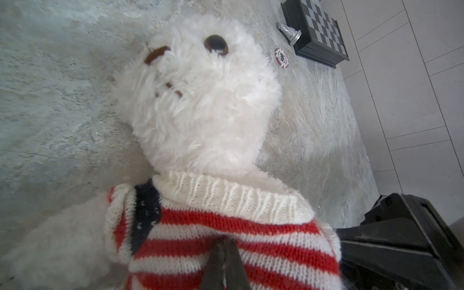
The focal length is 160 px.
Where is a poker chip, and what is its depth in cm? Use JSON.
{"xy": [281, 58], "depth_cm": 33.2}
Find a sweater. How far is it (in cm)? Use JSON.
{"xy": [251, 226], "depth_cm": 8.6}
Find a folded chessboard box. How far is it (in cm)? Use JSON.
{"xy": [319, 32], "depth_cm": 39.3}
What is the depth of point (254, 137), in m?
0.110
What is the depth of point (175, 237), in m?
0.089
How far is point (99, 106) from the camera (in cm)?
13.9
